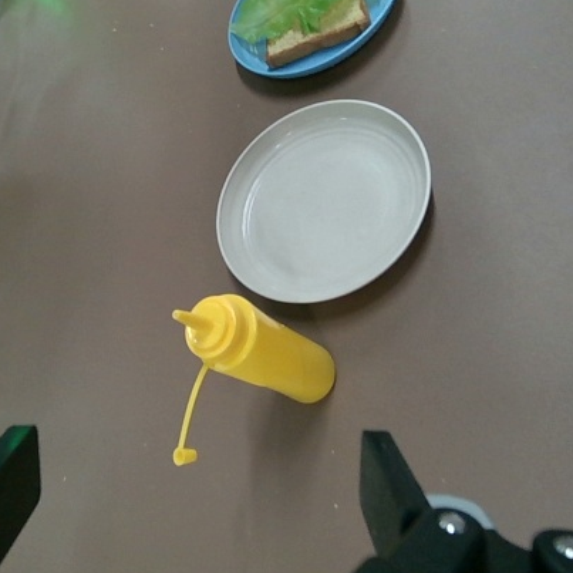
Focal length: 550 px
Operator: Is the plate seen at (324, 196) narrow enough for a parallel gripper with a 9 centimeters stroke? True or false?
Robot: false
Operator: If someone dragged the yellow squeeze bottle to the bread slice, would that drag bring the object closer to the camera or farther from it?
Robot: farther
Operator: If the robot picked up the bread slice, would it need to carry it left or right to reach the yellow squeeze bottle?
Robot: left
